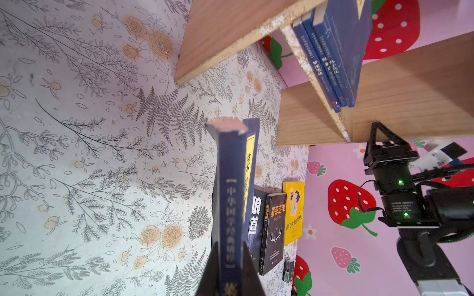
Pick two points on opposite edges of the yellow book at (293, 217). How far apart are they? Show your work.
Actual size ≈ 20.6 cm
Endpoints: (293, 182), (293, 240)
Size in the image = 240 - 182 = 58 px
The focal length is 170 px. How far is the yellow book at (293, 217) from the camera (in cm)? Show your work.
Distance = focal length × actual size / size in the image = 170 × 20.6 / 58 = 60.4 cm
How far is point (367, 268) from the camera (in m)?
0.575
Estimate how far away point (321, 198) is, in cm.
73.5
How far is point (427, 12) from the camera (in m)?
0.371
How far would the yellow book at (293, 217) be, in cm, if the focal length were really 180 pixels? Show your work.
Distance = focal length × actual size / size in the image = 180 × 20.6 / 58 = 63.9 cm
